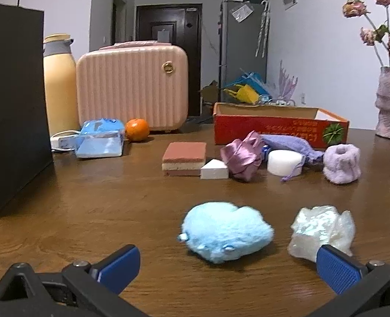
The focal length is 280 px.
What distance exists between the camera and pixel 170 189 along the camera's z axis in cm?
41.7

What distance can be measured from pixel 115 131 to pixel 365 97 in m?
1.274

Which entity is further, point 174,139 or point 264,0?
point 264,0

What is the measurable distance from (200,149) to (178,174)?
0.214ft

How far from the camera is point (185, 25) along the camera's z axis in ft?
15.073

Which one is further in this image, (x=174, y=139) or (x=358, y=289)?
(x=174, y=139)

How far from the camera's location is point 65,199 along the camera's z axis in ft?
1.272

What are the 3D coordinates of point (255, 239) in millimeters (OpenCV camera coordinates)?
(56, 76, 247)

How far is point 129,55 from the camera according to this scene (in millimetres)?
678

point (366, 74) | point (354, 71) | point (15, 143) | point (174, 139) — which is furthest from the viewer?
point (354, 71)

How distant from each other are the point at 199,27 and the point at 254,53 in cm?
195.4

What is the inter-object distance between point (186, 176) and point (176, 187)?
0.042 metres

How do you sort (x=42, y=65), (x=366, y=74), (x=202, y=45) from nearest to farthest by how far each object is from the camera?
1. (x=42, y=65)
2. (x=366, y=74)
3. (x=202, y=45)

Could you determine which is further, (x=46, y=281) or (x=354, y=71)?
(x=354, y=71)

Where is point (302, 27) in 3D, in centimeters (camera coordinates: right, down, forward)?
(85.7, -111.7, 201.8)

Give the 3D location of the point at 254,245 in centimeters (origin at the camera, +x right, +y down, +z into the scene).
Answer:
(5.5, 8.2, 24.7)

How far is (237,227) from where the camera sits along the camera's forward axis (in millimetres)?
249

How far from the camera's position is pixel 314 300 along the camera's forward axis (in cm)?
19.4

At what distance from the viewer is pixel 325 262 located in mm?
118

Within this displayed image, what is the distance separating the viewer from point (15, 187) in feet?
1.323

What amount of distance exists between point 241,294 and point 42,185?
0.390 meters

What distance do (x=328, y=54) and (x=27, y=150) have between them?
1.809 metres

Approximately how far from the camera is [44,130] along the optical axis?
1.690 feet
